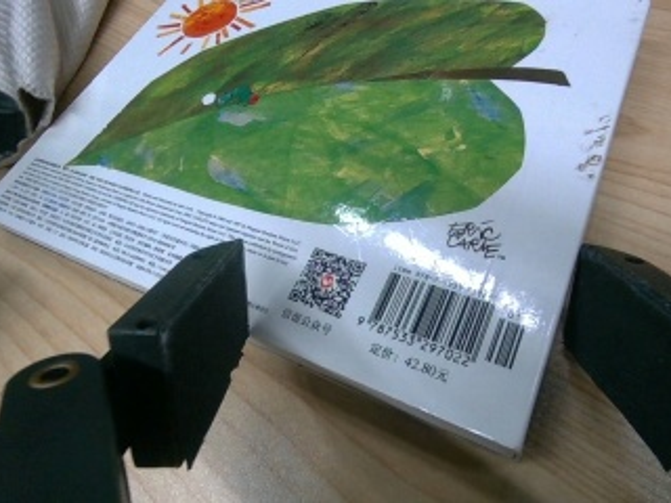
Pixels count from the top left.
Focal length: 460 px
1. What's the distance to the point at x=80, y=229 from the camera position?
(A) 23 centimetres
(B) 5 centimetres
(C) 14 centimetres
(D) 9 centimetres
C
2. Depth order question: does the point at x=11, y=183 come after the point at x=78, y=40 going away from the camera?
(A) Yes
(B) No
B
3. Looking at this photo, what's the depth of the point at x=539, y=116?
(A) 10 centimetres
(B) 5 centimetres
A
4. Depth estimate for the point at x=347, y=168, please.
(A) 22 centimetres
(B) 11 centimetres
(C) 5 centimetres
B
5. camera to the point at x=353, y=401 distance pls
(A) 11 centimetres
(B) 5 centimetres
A
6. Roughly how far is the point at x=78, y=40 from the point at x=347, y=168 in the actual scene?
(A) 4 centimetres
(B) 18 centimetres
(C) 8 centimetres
B
